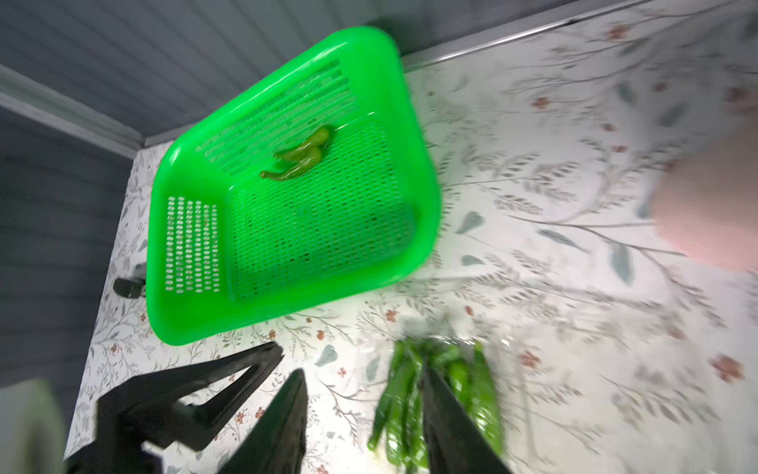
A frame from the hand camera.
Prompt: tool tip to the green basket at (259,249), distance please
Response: About 35.2 centimetres straight-line.

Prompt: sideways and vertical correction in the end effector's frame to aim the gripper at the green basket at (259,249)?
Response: Go 16.7 centimetres to the left and 11.5 centimetres down.

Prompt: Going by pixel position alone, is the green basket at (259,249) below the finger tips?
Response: No.

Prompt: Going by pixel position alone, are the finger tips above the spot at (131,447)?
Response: Yes.

